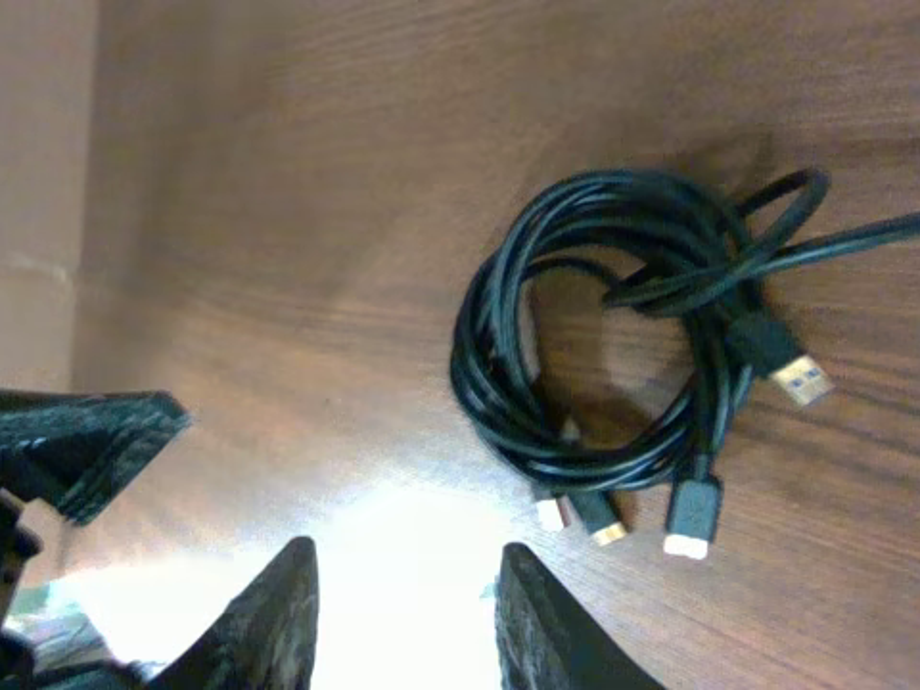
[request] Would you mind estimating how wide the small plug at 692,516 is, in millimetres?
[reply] 15 millimetres.
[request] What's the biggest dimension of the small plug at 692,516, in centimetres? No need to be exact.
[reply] 3 centimetres.
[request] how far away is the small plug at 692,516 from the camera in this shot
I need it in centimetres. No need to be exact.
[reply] 21 centimetres.
